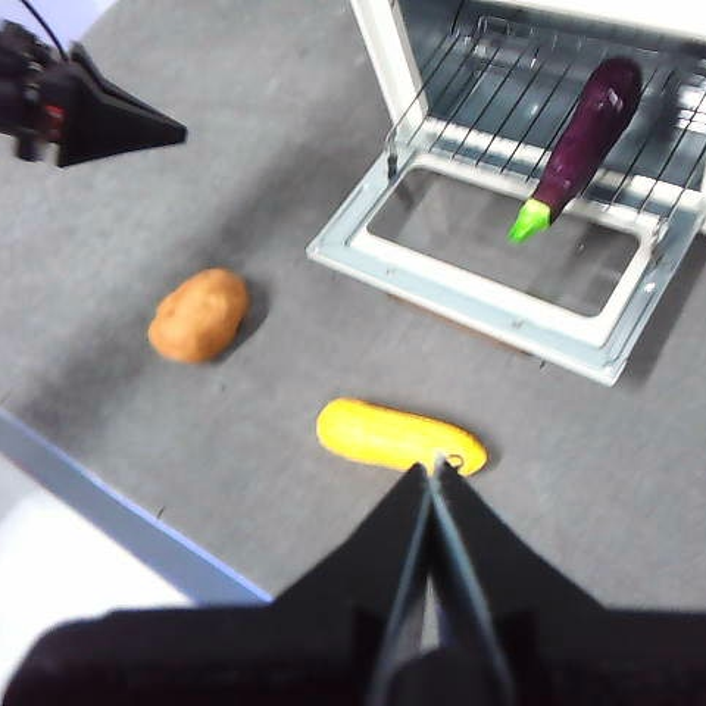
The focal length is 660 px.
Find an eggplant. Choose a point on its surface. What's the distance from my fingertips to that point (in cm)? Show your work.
Where the fingertips would meet: at (433, 478), depth ~ 13.4 cm
Eggplant: at (606, 106), depth ~ 48.3 cm
Ahead = object depth - fingertip depth = 48.3 - 13.4 = 34.9 cm
Right of the fingertips ~ 12.6 cm
Down from the fingertips ~ -20.3 cm
Total distance = sqrt(ahead**2 + right**2 + down**2) = sqrt(34.9**2 + 12.6**2 + (-20.3)**2) = 42.3 cm
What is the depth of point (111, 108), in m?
0.442
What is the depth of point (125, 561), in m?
0.532
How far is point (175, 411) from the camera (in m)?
0.583
